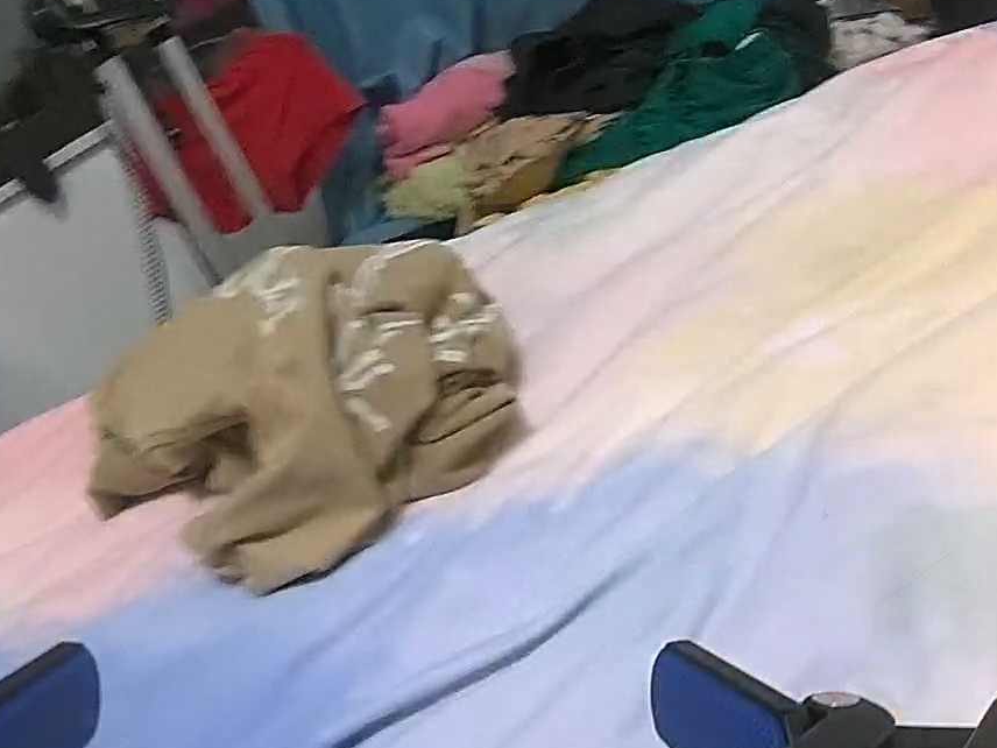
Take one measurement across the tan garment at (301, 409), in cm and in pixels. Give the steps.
Real size ≈ 20.9 cm
Endpoints: (179, 484), (484, 297)
Size in the image = sqrt((484 - 179)^2 + (484 - 297)^2) = 358 px
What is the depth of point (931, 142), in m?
0.46
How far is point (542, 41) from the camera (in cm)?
127.7
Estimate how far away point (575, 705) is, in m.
0.27
